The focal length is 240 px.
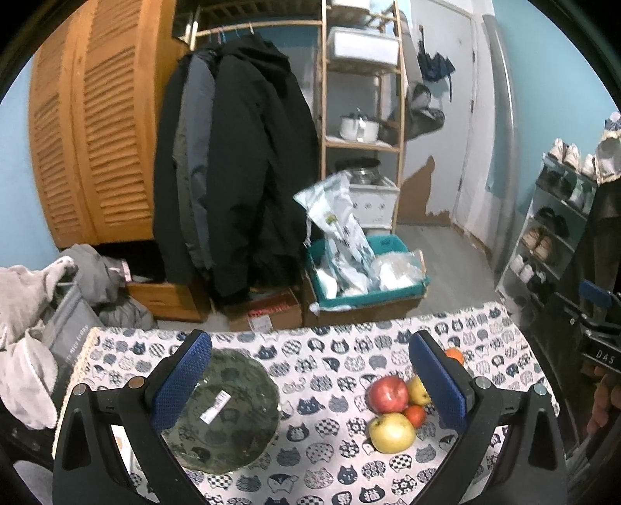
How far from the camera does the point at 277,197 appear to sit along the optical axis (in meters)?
0.635

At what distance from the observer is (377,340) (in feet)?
1.558

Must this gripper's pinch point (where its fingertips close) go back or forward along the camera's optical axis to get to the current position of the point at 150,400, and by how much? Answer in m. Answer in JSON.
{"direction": "back", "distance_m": 0.073}

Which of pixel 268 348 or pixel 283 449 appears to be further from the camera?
pixel 268 348

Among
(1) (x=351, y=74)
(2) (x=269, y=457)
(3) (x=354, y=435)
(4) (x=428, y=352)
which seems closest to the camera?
(4) (x=428, y=352)

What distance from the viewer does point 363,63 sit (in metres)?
0.584

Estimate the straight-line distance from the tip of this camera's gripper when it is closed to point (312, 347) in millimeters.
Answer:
346

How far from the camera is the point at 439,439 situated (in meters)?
0.290

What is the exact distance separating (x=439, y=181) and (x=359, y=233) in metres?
1.319

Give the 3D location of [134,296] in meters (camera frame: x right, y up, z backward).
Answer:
(-0.753, -0.148, -0.823)

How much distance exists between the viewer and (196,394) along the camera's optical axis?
373 mm

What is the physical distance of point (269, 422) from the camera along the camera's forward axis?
33.8 centimetres

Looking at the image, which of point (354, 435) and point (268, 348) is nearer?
point (354, 435)

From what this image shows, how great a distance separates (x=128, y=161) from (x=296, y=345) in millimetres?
720

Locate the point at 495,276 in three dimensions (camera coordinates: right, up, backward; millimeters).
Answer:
(1284, -96, -1266)

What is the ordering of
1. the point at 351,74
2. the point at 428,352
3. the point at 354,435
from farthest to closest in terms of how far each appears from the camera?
the point at 351,74 → the point at 354,435 → the point at 428,352

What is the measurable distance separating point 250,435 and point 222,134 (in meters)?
0.638

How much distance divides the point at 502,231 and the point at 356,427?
1568 millimetres

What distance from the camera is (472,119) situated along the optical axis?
1283 mm

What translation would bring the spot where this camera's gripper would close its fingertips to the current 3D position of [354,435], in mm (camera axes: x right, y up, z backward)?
(77, -254, -186)

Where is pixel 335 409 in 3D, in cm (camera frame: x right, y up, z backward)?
(4.5, -25.1, -35.0)

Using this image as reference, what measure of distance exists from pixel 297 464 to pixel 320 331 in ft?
0.918

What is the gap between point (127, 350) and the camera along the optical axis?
1.339 ft

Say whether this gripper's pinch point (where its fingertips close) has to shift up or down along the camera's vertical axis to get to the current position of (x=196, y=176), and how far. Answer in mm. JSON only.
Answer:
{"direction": "up", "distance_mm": 251}

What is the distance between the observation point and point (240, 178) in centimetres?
53.9

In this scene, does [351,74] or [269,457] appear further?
[351,74]
